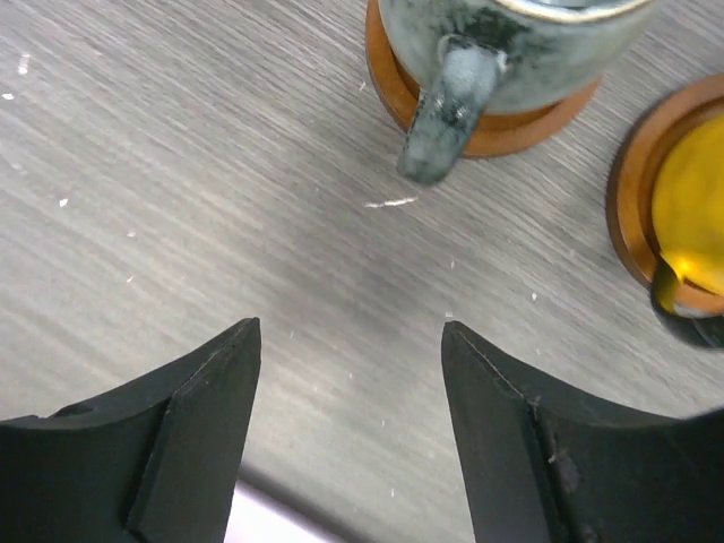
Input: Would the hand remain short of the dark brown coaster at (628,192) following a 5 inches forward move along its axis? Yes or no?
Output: no
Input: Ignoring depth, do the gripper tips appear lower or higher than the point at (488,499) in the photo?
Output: higher
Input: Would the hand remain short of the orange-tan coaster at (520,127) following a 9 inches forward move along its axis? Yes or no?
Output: no
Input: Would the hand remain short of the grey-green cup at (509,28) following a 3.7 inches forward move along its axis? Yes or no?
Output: no
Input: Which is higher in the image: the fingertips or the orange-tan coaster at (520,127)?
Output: the orange-tan coaster at (520,127)
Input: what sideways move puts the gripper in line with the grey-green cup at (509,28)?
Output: right by 4.3 centimetres
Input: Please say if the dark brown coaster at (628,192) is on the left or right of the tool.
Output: right
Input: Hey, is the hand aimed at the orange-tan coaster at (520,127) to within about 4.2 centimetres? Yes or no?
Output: no
